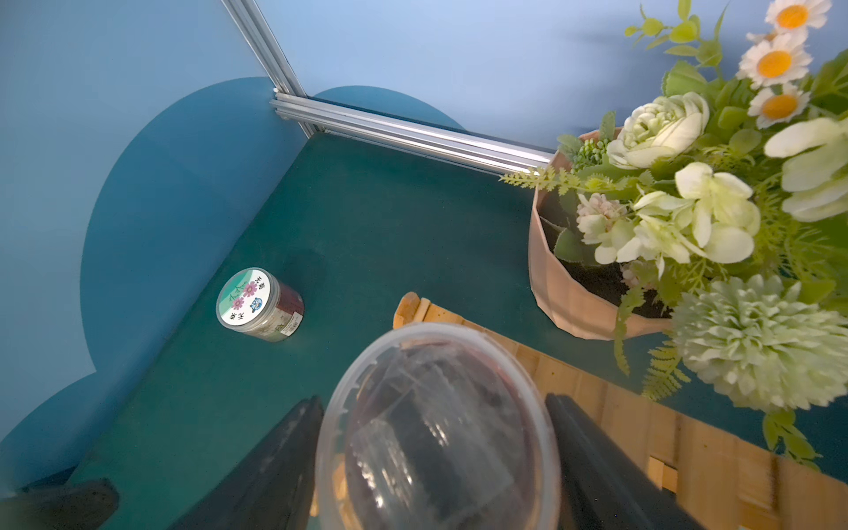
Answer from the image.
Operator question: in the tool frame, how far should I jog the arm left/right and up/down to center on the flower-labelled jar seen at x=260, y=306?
9 inches to the left and 6 inches down

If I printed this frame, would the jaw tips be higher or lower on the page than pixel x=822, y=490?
higher

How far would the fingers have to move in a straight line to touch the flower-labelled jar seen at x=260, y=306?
15 inches

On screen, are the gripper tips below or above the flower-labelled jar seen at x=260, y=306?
below

